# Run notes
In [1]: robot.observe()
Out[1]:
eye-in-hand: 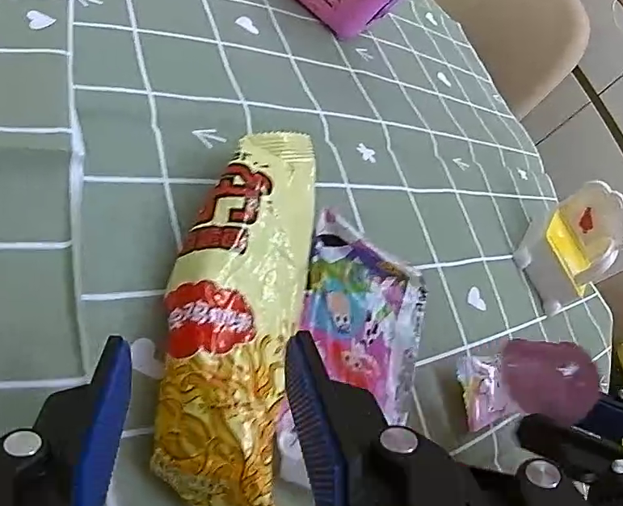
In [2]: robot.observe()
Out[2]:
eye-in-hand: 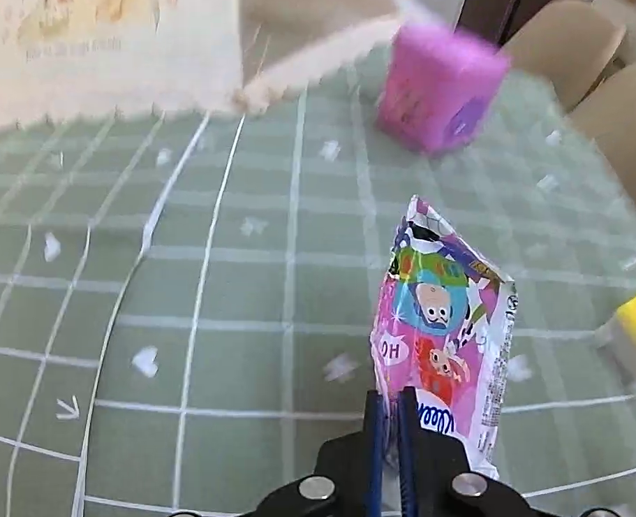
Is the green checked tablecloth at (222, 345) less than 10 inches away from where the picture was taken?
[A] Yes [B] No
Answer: [A]
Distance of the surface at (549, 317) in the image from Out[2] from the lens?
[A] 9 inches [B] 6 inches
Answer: [A]
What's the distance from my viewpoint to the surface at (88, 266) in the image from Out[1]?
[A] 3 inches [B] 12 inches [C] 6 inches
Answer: [C]
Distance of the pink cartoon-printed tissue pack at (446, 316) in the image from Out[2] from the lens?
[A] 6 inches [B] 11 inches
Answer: [A]
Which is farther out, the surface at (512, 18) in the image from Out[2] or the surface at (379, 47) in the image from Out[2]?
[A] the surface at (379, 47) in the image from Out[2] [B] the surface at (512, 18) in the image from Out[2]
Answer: [B]
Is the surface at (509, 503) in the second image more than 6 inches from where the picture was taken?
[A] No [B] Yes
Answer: [A]
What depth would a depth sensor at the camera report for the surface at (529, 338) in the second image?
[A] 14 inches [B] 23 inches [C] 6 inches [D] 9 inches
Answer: [D]
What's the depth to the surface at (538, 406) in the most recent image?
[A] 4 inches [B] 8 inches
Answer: [B]
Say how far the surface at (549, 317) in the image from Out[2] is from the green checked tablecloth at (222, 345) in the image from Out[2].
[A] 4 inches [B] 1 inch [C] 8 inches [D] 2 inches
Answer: [C]
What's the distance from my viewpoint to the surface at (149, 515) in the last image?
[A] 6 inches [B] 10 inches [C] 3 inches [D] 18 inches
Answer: [A]
